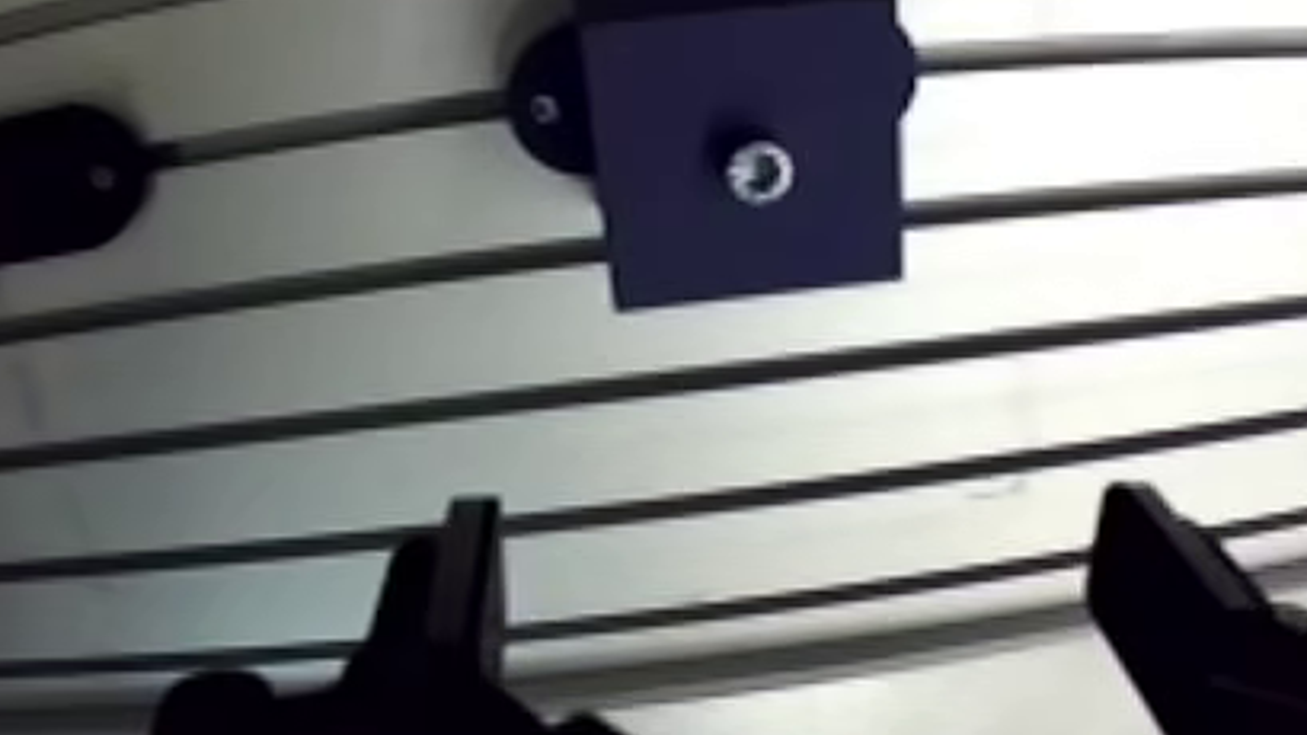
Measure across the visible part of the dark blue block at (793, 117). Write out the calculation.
Real size ~ 7.7 cm
Opposite edges: (590, 141), (907, 105)
Apparent size = sqrt((907 - 590)**2 + (141 - 105)**2) = 319 px
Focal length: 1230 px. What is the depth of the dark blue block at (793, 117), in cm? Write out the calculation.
Depth = focal length * real size / apparent size = 1230 * 7.7 / 319 = 29.7 cm
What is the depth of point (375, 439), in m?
0.408
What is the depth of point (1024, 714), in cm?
47.4
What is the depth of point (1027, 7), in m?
0.339
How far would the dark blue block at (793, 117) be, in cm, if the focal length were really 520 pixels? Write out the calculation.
Depth = focal length * real size / apparent size = 520 * 7.7 / 319 = 12.6 cm
